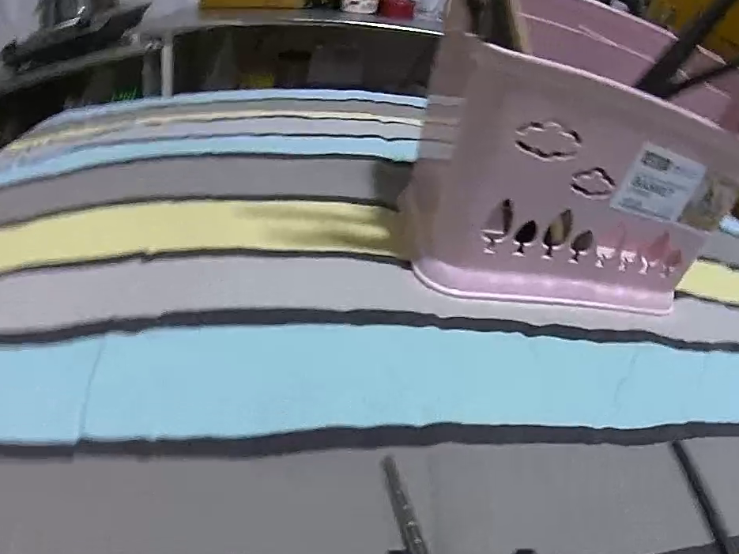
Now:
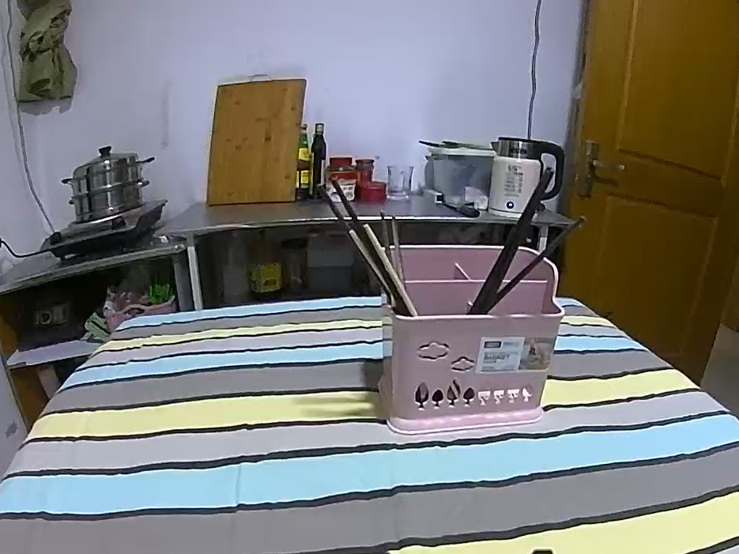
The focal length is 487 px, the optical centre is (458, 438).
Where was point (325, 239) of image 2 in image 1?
[333, 52]
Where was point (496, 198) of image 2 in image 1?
hidden
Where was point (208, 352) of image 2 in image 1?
[129, 142]
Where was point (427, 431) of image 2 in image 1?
[494, 297]
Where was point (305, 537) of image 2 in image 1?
[212, 552]
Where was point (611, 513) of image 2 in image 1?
out of view
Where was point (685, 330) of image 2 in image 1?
hidden
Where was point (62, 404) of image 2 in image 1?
out of view
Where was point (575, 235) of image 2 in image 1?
hidden
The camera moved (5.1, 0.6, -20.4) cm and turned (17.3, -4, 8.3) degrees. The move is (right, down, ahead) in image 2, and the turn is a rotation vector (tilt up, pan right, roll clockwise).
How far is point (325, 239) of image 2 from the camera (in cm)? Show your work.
In image 1: (333, 52)
Lens distortion: too large to triangulate
Estimated depth ≈ 146.7 cm
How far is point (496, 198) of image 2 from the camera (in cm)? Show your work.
In image 1: hidden, so can't triangulate
Estimated depth ≈ 125.6 cm
